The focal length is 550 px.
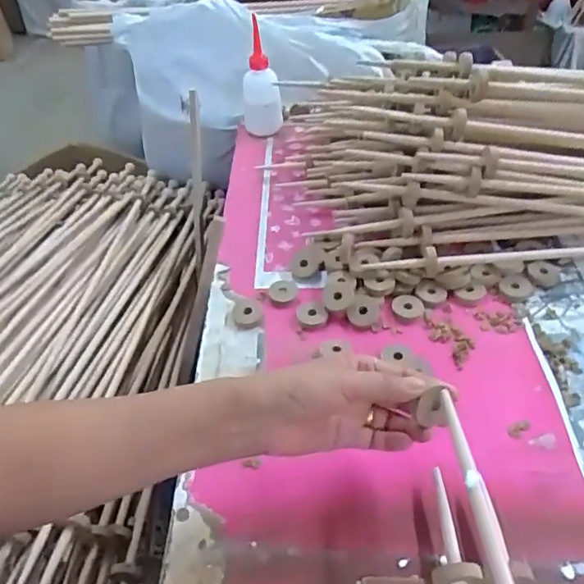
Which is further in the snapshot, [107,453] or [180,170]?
[180,170]

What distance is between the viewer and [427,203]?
63.0 centimetres

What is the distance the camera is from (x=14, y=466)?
0.344m

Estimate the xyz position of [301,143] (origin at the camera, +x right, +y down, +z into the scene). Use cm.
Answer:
(1.4, -22.4, 82.6)

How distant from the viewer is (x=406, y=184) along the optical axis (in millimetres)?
625

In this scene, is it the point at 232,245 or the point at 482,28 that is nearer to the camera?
the point at 232,245

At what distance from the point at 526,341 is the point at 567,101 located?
29.5 cm

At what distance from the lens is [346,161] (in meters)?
0.714

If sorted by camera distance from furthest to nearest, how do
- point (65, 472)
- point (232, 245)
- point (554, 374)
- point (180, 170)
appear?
point (180, 170) > point (232, 245) > point (554, 374) > point (65, 472)

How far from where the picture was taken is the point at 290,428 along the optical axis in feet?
1.300

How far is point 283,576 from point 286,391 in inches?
5.88

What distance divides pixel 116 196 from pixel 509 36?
1606 mm

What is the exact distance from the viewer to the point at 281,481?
475mm

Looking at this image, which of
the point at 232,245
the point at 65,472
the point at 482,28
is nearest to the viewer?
the point at 65,472

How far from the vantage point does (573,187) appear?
0.627 m

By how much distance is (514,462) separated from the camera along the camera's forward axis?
47.2 centimetres

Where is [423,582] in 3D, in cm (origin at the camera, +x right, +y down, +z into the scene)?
(9.9, 21.9, 41.1)

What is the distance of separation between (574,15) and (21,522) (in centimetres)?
246.1

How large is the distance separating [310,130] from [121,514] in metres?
0.584

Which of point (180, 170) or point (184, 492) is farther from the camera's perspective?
point (180, 170)

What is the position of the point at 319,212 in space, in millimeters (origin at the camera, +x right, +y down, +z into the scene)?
(37, -106, 730)

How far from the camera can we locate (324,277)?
2.112 feet

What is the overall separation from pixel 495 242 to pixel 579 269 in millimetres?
103
